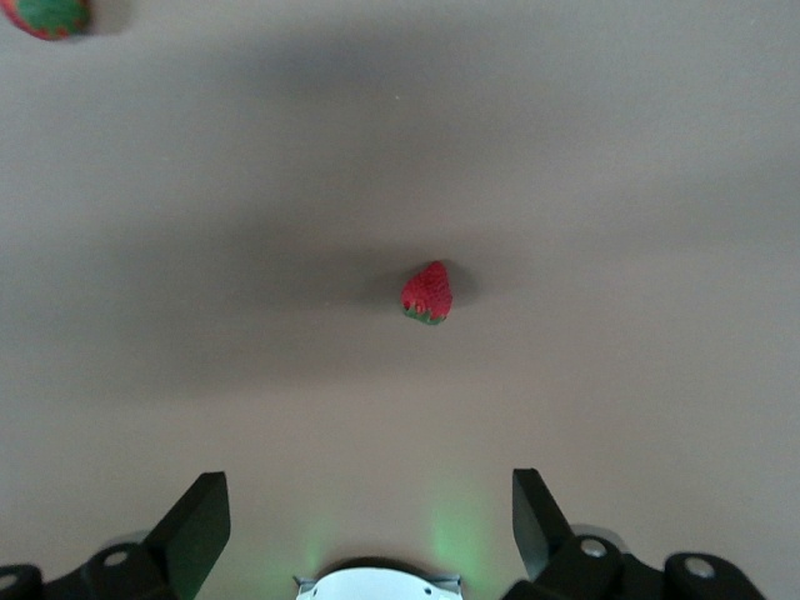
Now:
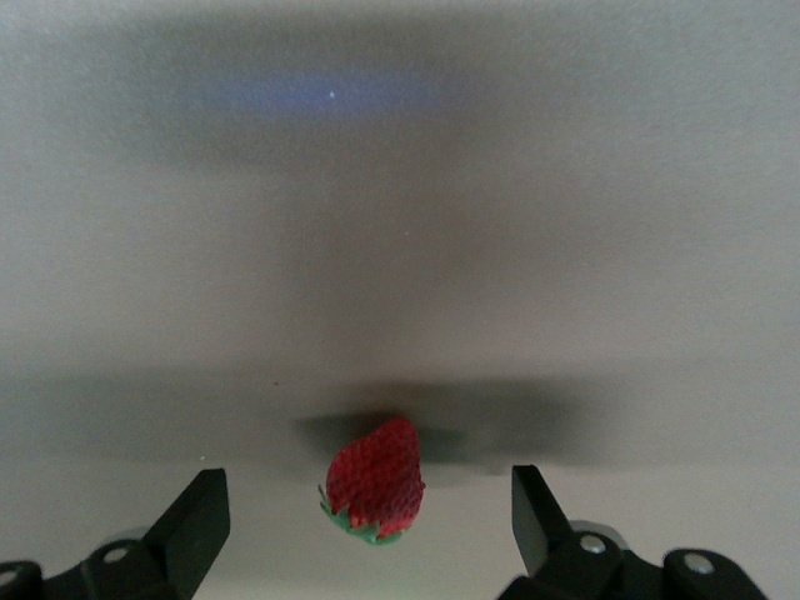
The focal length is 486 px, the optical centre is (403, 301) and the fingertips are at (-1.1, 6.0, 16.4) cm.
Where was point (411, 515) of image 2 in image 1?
[448, 307]
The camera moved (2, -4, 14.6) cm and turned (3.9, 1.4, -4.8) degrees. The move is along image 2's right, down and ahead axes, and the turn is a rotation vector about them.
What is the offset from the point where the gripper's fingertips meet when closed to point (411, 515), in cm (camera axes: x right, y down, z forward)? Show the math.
In image 1: (448, 307)
Lens distortion: small
Without the rotation = (448, 307) rotated by (-3.9, -1.4, 4.8) degrees = (434, 343)
Parallax in y = 343 - 515 = -172 px
Pixels from centre = 343 - 301 = 42 px
Depth = (focal length * move down - pixels from centre * move ahead) / parallax = (486 * (-4) - 42 * 14.6) / (-172) = (-1944 - 613.2) / (-172) = -2557.2 / (-172) = 14.9 cm
Right of the camera = (x - centre x) * depth / focal length = (411 - 403) * 14.9 / 486 = 0.2 cm
Down from the camera = (y - centre y) * depth / focal length = (515 - 301) * 14.9 / 486 = 6.6 cm
Offset = (right, down, depth) - fingertips = (0.2, 6.6, 14.9) - (-1.1, 6.0, 16.4) = (1.3, 0.6, -1.5) cm
If I closed now, would that point be between the fingertips? yes
